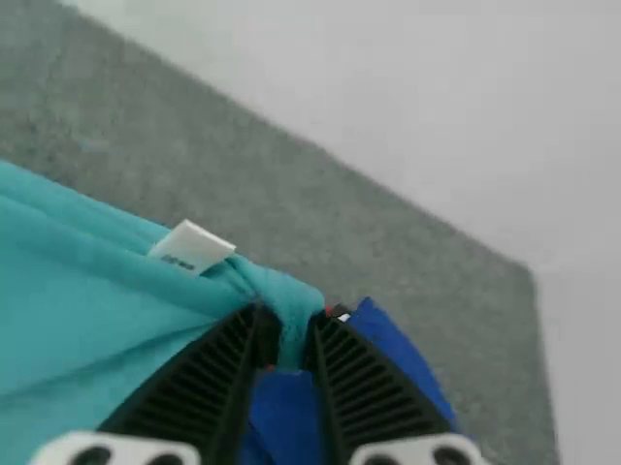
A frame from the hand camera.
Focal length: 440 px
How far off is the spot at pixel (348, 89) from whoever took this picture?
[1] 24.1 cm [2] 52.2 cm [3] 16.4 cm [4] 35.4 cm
[2]

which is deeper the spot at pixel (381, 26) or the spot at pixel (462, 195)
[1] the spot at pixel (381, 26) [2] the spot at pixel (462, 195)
[2]

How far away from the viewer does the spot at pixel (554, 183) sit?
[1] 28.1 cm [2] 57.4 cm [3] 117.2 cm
[2]

